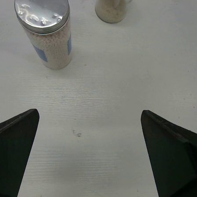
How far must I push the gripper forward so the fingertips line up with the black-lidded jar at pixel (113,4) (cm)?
22.1 cm

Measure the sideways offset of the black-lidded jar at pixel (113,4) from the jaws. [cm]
3.5 cm to the right

